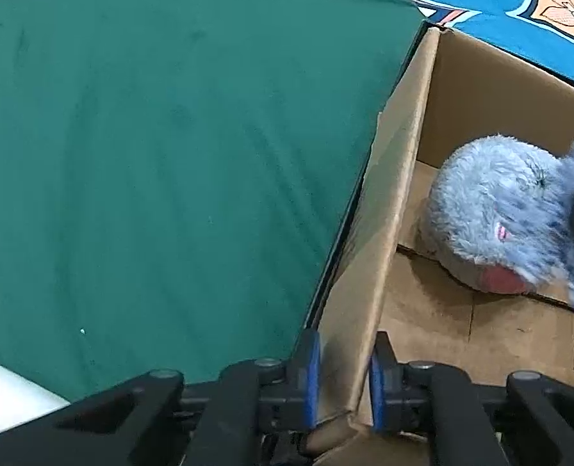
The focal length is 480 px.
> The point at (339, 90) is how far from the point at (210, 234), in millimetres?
154 mm.
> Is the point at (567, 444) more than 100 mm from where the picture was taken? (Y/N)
N.
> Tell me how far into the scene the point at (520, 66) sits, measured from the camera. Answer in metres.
0.212 m.
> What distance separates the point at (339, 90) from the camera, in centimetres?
34.2 cm.
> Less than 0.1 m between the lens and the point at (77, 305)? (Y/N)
N.
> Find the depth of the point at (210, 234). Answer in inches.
10.5 in.
